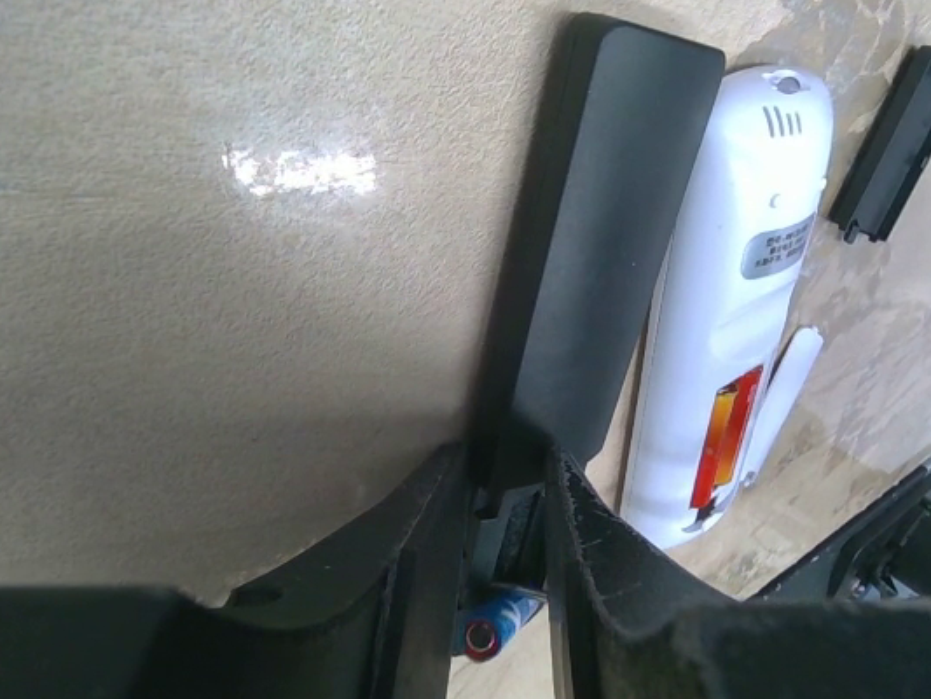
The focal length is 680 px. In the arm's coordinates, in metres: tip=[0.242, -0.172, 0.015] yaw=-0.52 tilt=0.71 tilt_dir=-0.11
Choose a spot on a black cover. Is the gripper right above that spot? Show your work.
Black cover: at (898, 142)
Going straight down, the gripper lands at: (502, 460)
Offset right in the image ~ 0.156 m
Offset up in the image ~ 0.041 m
Image right, in the arm's axes = (cos(yaw), sin(yaw)) = (cos(-0.52), sin(-0.52)) = (0.868, -0.497)
Image up, in the arm's axes = (-sin(yaw), cos(yaw)) = (0.497, 0.868)
Move = offset right * image right + offset up * image up = 0.156 * (0.868, -0.497) + 0.041 * (0.497, 0.868) = (0.156, -0.042) m
New position = tip + move = (0.242, -0.172) + (0.156, -0.042) = (0.398, -0.214) m
Distance to move = sqrt(0.156**2 + (-0.042)**2) = 0.162 m
Lined up (within 0.02 m)? 0.162 >= 0.02, so no
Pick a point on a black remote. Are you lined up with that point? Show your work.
Black remote: at (591, 221)
Going straight down, the gripper lands at: (502, 460)
Offset right in the image ~ 0.017 m
Offset up in the image ~ 0.052 m
Image right, in the arm's axes = (cos(yaw), sin(yaw)) = (cos(-0.52), sin(-0.52)) = (0.868, -0.497)
Image up, in the arm's axes = (-sin(yaw), cos(yaw)) = (0.497, 0.868)
Move = offset right * image right + offset up * image up = 0.017 * (0.868, -0.497) + 0.052 * (0.497, 0.868) = (0.041, 0.037) m
New position = tip + move = (0.242, -0.172) + (0.041, 0.037) = (0.283, -0.135) m
Distance to move = sqrt(0.041**2 + 0.037**2) = 0.055 m
Lined up (within 0.02 m)? 0.055 >= 0.02, so no
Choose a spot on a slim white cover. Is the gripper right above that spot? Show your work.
Slim white cover: at (786, 390)
Going straight down, the gripper lands at: (502, 460)
Offset right in the image ~ 0.135 m
Offset up in the image ~ -0.048 m, after correcting for the viewing angle (in raw pixels, the point is above the landing spot)
Image right, in the arm's axes = (cos(yaw), sin(yaw)) = (cos(-0.52), sin(-0.52)) = (0.868, -0.497)
Image up, in the arm's axes = (-sin(yaw), cos(yaw)) = (0.497, 0.868)
Move = offset right * image right + offset up * image up = 0.135 * (0.868, -0.497) + (-0.048) * (0.497, 0.868) = (0.093, -0.109) m
New position = tip + move = (0.242, -0.172) + (0.093, -0.109) = (0.335, -0.281) m
Distance to move = sqrt(0.093**2 + (-0.109)**2) = 0.143 m
Lined up (within 0.02 m)? 0.143 >= 0.02, so no
